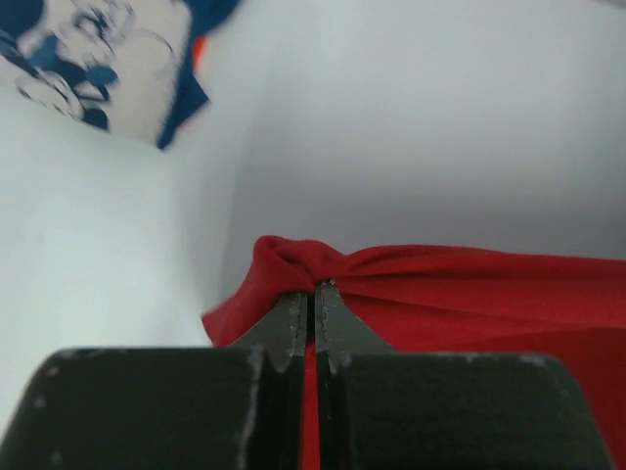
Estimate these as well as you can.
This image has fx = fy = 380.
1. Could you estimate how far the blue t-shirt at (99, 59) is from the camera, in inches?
Around 12.5 inches
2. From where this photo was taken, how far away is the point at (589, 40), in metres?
Around 0.424 metres
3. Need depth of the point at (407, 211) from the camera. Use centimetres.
Around 39.0 centimetres
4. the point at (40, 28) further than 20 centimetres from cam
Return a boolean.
True
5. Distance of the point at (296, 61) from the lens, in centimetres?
Around 37.8 centimetres
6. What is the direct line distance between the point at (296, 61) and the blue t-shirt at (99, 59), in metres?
Around 0.175 metres
